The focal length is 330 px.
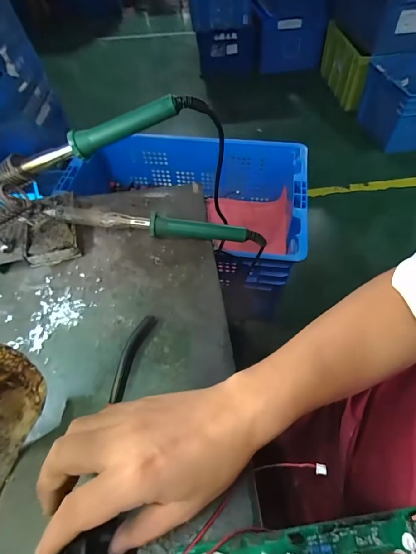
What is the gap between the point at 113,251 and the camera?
0.446 metres

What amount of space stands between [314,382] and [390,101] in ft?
6.611

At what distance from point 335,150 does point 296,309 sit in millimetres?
1106

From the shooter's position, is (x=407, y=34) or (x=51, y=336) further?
(x=407, y=34)

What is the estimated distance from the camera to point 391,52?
6.095 feet

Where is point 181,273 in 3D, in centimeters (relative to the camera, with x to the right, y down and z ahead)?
(-3.3, -0.4, 41.8)

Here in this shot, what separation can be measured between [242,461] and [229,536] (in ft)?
0.257

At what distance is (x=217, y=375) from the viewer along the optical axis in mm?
354

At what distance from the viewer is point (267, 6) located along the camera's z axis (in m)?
2.239

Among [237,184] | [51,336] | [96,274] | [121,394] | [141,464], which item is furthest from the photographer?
[237,184]

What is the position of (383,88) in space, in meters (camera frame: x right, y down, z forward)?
(0.913, -0.976, 1.712)

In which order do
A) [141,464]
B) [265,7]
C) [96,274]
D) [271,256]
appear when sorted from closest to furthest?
1. [141,464]
2. [96,274]
3. [271,256]
4. [265,7]

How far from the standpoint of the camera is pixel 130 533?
223 millimetres

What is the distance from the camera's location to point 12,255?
42.6 cm

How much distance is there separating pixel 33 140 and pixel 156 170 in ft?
2.323

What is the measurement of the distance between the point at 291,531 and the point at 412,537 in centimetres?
9.8

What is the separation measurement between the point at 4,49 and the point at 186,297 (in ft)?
4.523

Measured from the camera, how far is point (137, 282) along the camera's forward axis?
413 millimetres

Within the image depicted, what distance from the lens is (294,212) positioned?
73.2 cm

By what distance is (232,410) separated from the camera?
0.785 feet

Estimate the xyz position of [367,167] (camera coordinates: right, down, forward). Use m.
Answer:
(0.909, -0.618, 1.857)

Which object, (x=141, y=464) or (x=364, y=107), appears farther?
(x=364, y=107)

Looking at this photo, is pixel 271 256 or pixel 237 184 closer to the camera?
pixel 271 256
